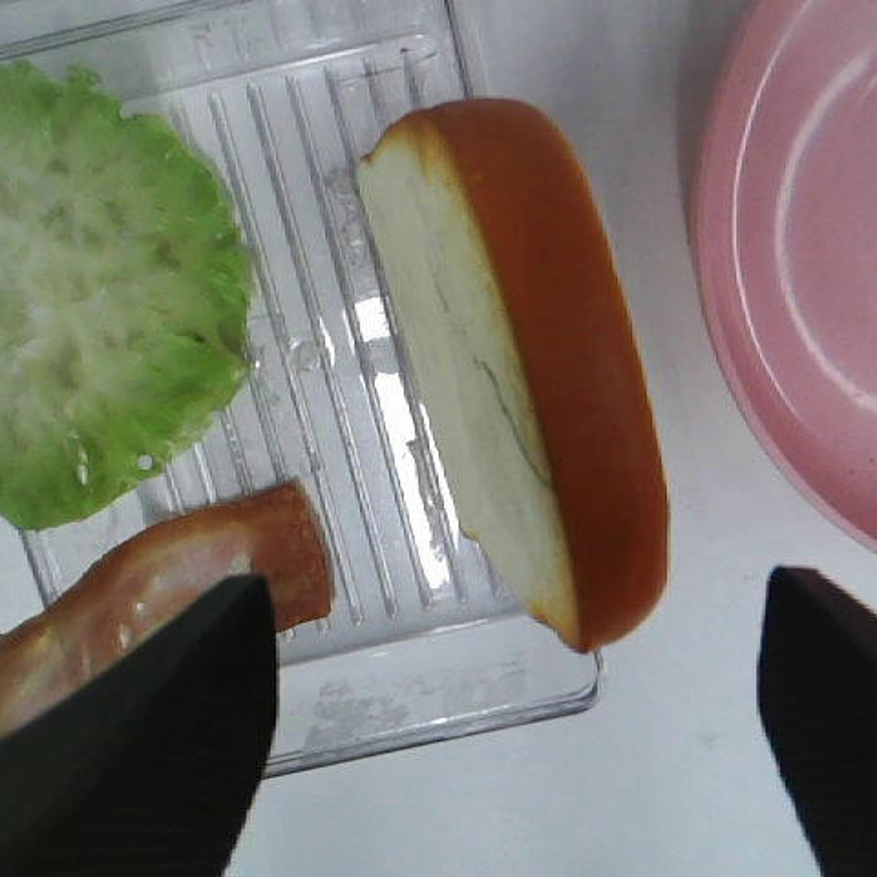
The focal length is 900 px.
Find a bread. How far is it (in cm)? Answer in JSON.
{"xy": [488, 232], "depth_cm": 13.2}
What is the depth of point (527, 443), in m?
0.140
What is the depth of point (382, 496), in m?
0.272
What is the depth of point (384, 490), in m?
0.272
